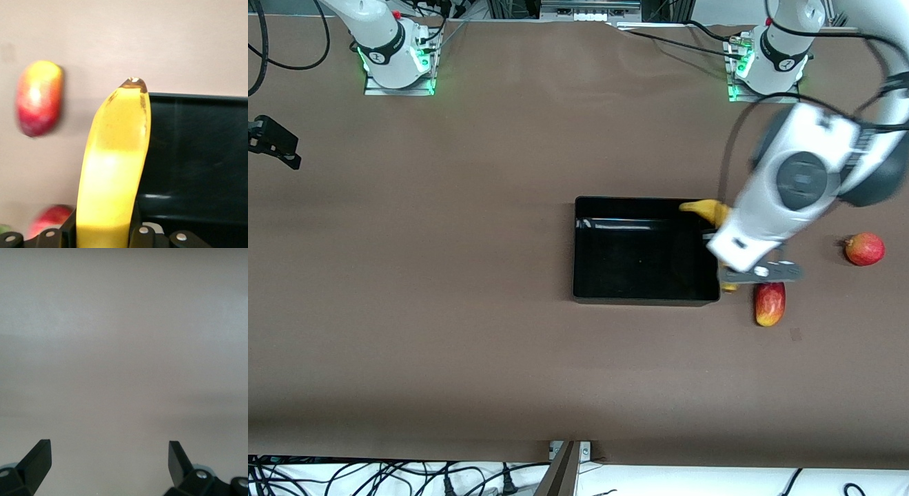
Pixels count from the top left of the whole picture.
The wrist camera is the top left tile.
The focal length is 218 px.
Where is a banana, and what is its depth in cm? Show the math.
Location: (111, 181)
Opposite edges: (82, 165), (140, 177)
Size in the image = √((140 − 82)² + (177 − 165)²) = 59 px
True size ≈ 3.4 cm
Distance from the camera = focal length × true size ÷ size in the image = 218 × 3.4 ÷ 59 = 12.6 cm
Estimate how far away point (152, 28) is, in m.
0.328
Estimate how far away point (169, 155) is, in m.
0.372
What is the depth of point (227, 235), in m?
0.362
